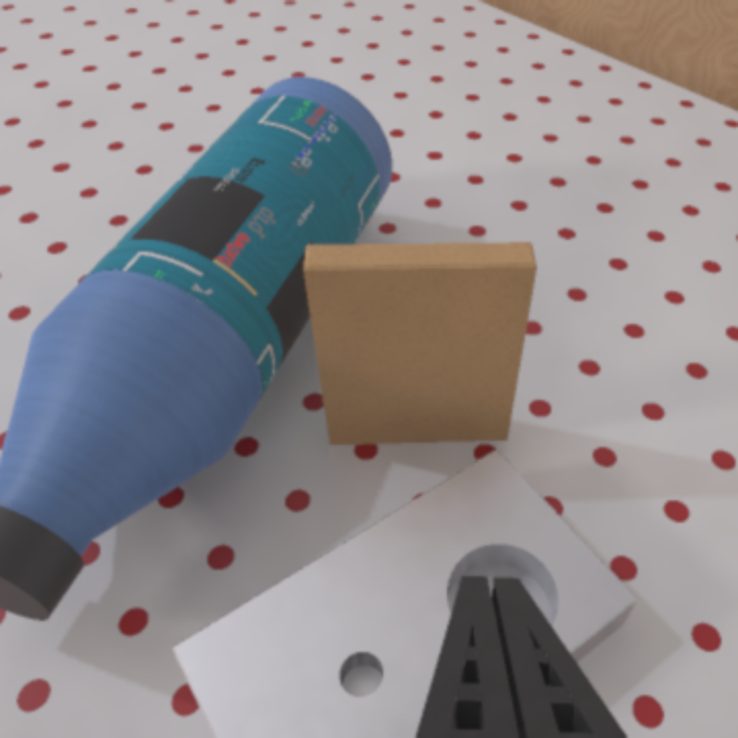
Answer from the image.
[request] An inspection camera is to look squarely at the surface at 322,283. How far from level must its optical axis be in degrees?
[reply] 0 deg
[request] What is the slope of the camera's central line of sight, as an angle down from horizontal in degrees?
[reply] 48 deg
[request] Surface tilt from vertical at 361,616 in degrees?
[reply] 90 deg
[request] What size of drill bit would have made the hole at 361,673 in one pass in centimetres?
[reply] 1.0 centimeters
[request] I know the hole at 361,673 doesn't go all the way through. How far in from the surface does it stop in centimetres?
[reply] 0.9 centimeters
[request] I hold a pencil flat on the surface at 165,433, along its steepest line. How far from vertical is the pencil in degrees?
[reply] 23 deg
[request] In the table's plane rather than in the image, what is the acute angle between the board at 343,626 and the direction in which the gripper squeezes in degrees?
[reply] 37 deg
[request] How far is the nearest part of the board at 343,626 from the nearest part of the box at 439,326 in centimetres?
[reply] 1.3 centimeters
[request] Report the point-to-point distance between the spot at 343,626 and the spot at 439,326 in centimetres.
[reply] 7.7 centimeters
